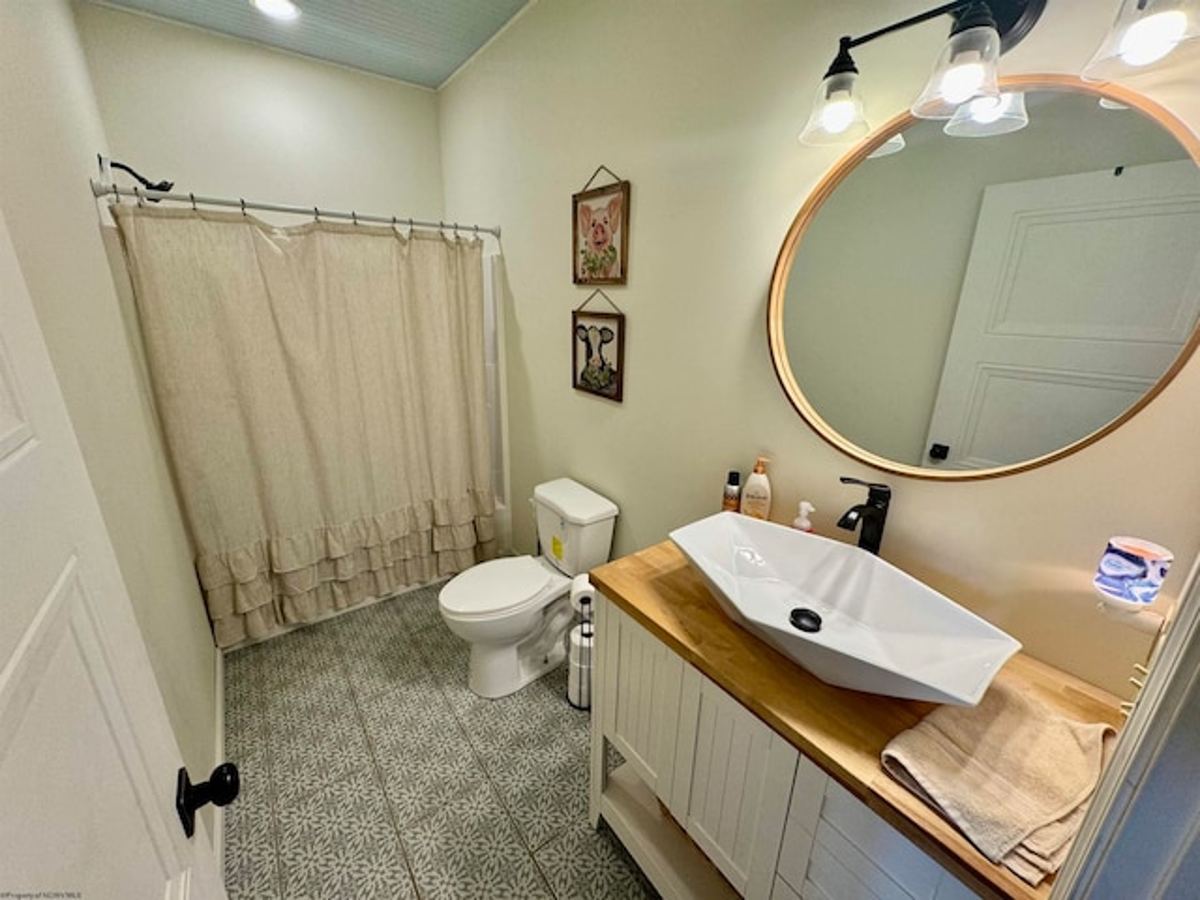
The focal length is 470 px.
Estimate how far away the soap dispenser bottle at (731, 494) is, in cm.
135.6
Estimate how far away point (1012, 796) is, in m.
0.678
